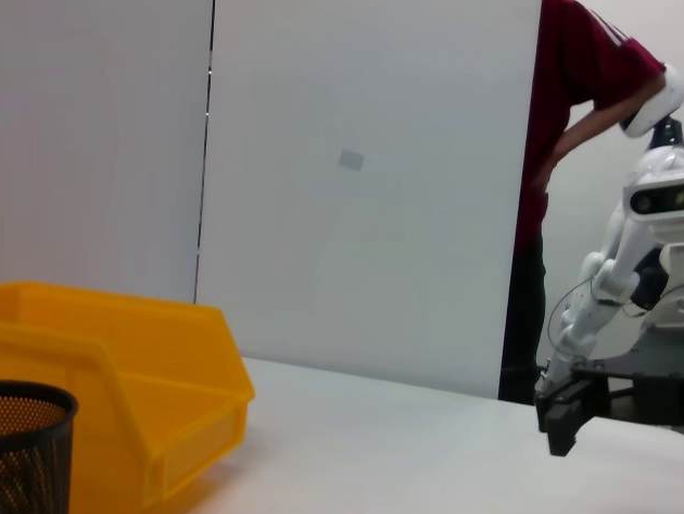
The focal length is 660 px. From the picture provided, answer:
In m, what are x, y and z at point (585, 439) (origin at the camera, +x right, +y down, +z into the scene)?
(0.237, 0.178, 0.650)

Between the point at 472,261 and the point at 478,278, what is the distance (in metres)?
0.022

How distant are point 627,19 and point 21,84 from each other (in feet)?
7.767

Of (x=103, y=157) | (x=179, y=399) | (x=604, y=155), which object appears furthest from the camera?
(x=604, y=155)

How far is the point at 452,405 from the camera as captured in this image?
2.361ft

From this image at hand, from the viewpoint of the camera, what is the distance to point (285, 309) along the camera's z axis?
33.44 inches

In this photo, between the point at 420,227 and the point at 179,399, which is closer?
the point at 179,399

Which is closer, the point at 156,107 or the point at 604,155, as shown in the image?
the point at 156,107

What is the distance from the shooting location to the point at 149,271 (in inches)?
30.78

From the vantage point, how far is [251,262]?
857 millimetres

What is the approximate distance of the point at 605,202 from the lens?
7.922 feet

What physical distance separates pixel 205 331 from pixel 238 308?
0.368 meters

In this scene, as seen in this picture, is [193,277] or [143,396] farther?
[193,277]

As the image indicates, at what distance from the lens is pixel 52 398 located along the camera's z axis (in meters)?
0.335

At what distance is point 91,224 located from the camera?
2.210ft

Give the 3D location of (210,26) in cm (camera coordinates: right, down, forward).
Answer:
(-16.8, -29.4, 85.1)

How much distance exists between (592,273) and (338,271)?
1406 mm

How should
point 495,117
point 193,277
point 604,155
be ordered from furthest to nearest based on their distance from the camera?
point 604,155, point 193,277, point 495,117

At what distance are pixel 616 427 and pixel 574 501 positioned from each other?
216 millimetres

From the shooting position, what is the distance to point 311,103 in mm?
824

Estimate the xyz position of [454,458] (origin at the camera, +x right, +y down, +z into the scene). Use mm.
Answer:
(97, 174, 573)

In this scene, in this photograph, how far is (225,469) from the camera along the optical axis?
51.0 cm

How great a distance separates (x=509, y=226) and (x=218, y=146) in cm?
38.0
